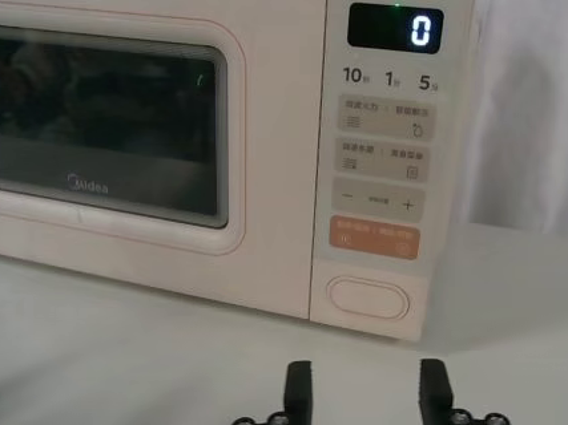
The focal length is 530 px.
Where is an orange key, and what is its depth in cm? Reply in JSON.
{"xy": [374, 238], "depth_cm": 34.1}
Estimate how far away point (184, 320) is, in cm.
38.8
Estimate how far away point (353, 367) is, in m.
0.357
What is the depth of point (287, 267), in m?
0.366
